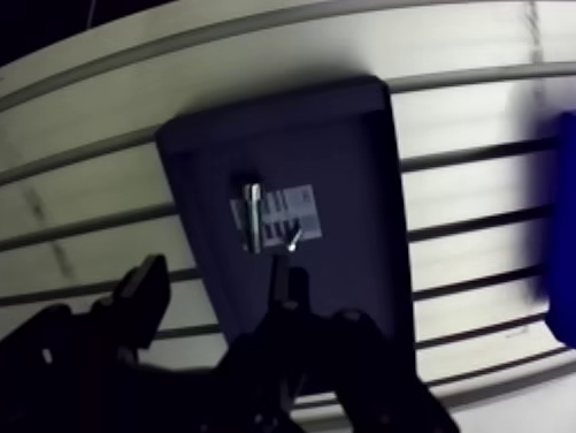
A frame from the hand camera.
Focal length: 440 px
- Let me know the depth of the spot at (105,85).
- I'd say 24.2 centimeters.
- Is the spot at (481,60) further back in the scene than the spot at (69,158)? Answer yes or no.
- no
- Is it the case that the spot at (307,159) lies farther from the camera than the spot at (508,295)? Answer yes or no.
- no
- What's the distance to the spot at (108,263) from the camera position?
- Close to 29.5 centimeters.
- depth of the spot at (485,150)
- It's about 26.6 centimeters away.
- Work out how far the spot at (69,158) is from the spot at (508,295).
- Straight line: 33.4 centimeters.
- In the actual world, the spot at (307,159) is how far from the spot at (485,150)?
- About 11.8 centimeters.
